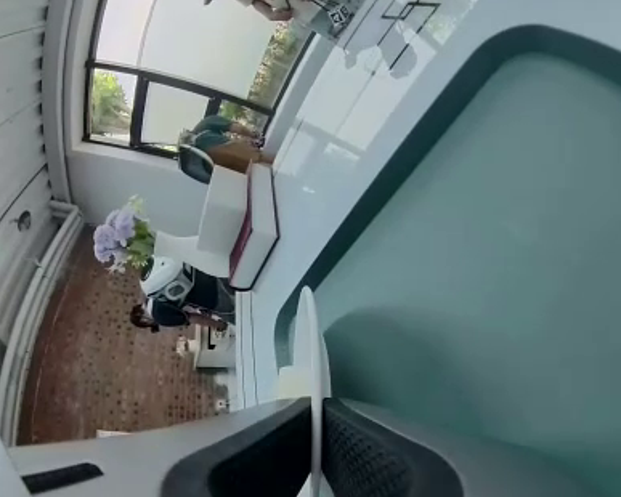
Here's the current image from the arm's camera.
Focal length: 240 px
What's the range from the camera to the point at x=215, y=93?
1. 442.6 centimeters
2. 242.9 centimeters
2.
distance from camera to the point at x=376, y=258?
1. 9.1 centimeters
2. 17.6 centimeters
2.
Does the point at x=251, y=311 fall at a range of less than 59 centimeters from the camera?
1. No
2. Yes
2.
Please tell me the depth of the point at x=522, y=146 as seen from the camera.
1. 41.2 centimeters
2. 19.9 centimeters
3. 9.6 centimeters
3.
